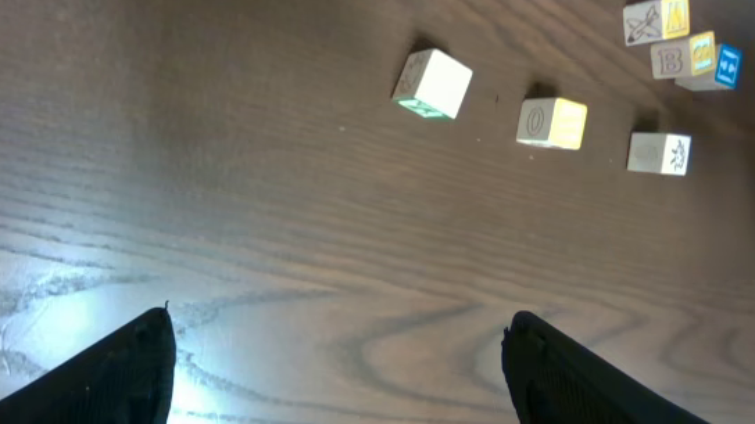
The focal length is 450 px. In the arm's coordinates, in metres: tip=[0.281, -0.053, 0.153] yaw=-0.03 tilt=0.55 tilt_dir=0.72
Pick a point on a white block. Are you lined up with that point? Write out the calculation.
White block: pixel (659, 148)
Where the gripper would land: (215, 210)
Gap right in the picture ≈ 0.324 m
Gap up in the picture ≈ 0.034 m
Picture right, in the arm's axes = (cos(yaw), sin(yaw)) = (cos(-0.03), sin(-0.03)) = (1.000, -0.030)
Picture up, in the arm's axes = (-sin(yaw), cos(yaw)) = (0.030, 1.000)
Move = gap right × picture right + gap up × picture up = 0.324 × (1.000, -0.030) + 0.034 × (0.030, 1.000) = (0.325, 0.024) m
Target = tip + move = (0.281, -0.053) + (0.325, 0.024) = (0.606, -0.029) m
Distance to move = √(0.325² + 0.024²) = 0.326 m
Lined up (within 0.02 m)? 0.326 ≥ 0.02, so no
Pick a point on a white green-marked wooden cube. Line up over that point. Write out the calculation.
White green-marked wooden cube: pixel (435, 79)
Where the gripper would land: (215, 210)
Gap right in the picture ≈ 0.115 m
Gap up in the picture ≈ 0.073 m
Picture right, in the arm's axes = (cos(yaw), sin(yaw)) = (cos(-0.03), sin(-0.03)) = (1.000, -0.030)
Picture up, in the arm's axes = (-sin(yaw), cos(yaw)) = (0.030, 1.000)
Move = gap right × picture right + gap up × picture up = 0.115 × (1.000, -0.030) + 0.073 × (0.030, 1.000) = (0.117, 0.070) m
Target = tip + move = (0.281, -0.053) + (0.117, 0.070) = (0.398, 0.017) m
Distance to move = √(0.117² + 0.070²) = 0.136 m
Already lined up (within 0.02 m)? 0.136 ≥ 0.02, so no
